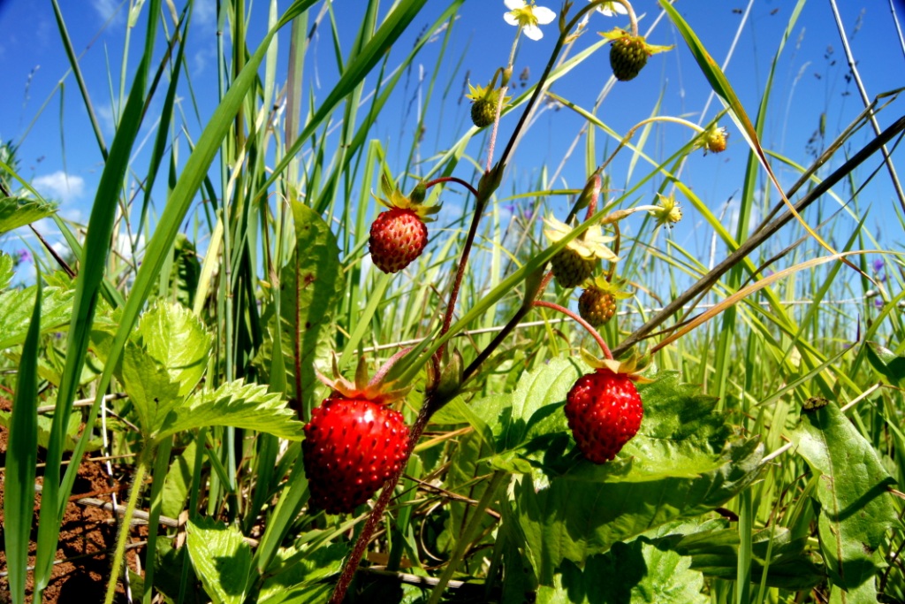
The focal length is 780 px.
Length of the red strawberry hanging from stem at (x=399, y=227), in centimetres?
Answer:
1.5 cm.
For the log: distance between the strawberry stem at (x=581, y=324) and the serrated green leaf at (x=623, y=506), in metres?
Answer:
0.031 m.
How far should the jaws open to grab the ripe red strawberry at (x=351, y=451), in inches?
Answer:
0.5 in.
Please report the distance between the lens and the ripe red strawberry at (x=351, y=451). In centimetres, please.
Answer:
10.2 cm.
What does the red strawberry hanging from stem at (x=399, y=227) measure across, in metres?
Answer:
0.008 m.
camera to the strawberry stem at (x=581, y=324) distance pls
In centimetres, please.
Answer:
11.7 cm.
